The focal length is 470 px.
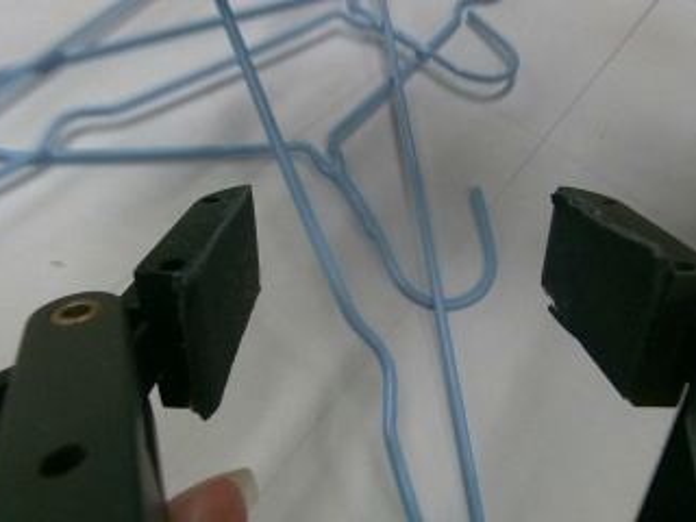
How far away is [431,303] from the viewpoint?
0.636 feet

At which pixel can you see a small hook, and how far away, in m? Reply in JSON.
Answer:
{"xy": [492, 262], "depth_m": 0.205}

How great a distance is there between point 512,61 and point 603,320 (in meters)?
0.22

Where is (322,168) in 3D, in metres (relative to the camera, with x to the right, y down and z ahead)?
(-0.011, -0.043, 0.218)

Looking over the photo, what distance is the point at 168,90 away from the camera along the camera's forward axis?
9.15 inches

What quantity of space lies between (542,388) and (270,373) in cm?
10.6

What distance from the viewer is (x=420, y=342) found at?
0.613 feet

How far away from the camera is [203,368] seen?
8.2 cm

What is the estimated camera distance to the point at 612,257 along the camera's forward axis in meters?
0.09

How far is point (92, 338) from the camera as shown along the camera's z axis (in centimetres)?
7.0

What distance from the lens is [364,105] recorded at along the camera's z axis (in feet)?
0.79

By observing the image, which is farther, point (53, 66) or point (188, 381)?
point (53, 66)

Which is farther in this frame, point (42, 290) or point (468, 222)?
point (468, 222)

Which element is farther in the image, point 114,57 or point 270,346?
point 114,57

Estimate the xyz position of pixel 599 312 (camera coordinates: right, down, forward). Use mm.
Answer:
(49, 10, 90)

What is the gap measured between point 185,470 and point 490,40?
26.9 cm

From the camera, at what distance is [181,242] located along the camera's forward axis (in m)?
0.09

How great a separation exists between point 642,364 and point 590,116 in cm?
21.6
